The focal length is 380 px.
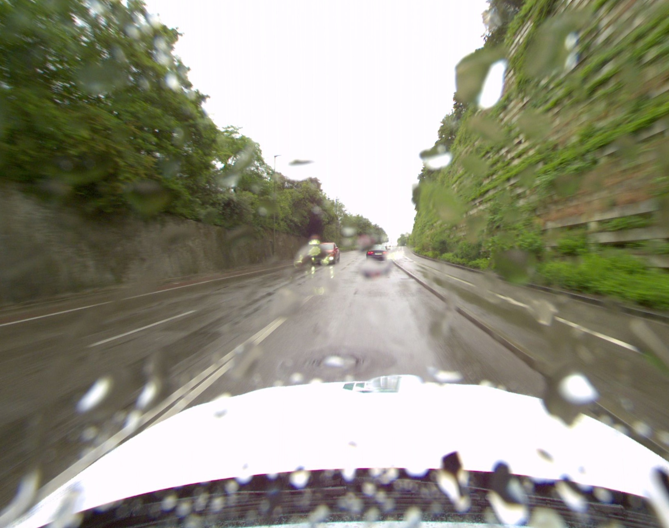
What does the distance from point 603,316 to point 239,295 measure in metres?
9.55

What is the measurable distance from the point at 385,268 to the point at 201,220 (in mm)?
13000

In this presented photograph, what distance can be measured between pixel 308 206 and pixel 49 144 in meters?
24.0

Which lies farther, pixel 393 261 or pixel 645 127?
pixel 393 261

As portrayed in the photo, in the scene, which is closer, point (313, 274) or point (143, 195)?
point (143, 195)

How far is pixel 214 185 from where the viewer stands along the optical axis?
23.6m

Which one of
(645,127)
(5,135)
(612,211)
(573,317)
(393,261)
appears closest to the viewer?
(573,317)

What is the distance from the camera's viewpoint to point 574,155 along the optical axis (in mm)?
10760

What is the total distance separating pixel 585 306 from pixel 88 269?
44.3 feet

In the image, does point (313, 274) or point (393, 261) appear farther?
point (393, 261)

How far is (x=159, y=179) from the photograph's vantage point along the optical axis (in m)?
15.3

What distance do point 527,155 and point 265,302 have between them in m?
13.0

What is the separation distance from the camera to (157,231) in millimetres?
15964

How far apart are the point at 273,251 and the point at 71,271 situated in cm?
1756

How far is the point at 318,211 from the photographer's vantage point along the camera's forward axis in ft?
123

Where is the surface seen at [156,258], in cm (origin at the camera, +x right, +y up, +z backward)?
(-688, 25, -1552)

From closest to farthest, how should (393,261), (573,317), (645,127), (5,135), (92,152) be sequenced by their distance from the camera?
1. (573,317)
2. (645,127)
3. (5,135)
4. (92,152)
5. (393,261)

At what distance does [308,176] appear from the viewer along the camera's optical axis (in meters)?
37.1

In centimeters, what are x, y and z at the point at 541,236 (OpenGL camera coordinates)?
(734, 97, -1269)

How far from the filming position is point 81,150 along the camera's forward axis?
11.1 meters

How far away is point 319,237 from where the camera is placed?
45882mm

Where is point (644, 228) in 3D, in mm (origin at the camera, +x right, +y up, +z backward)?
(6791, 769, -7621)

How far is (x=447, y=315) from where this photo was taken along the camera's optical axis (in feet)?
25.4
